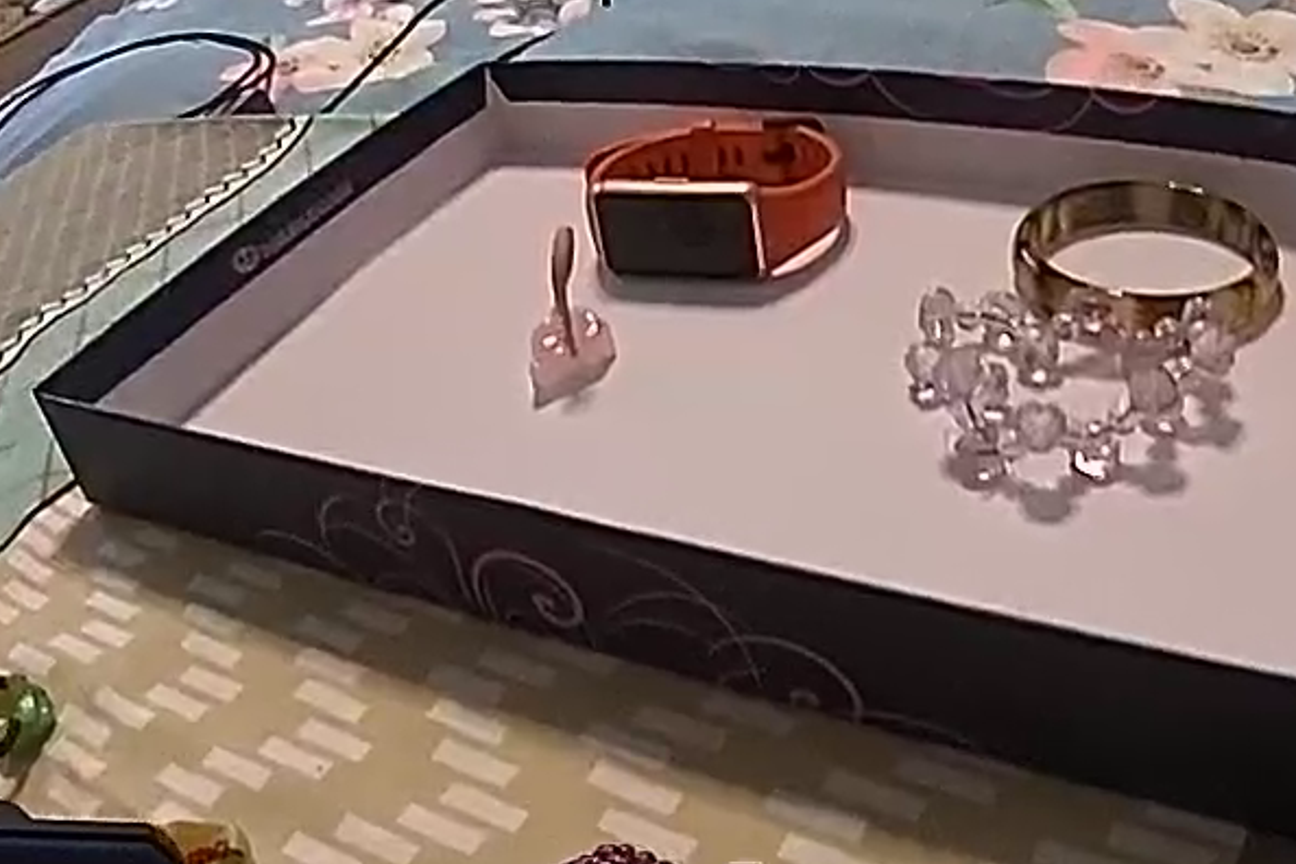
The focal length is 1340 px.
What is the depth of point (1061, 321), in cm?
27.2
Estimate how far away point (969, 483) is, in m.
0.243
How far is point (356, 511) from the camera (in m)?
0.237
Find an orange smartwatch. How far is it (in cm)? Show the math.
Pixel: (732, 199)
Opposite edges: (587, 199), (845, 199)
Size in pixels = 845 − 587 = 258 px
Real size ≈ 6.1 cm
Distance = focal length × real size ÷ size in pixels = 1340 × 6.1 ÷ 258 = 31.7 cm
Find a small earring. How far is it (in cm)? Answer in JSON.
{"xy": [574, 348], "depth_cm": 29.2}
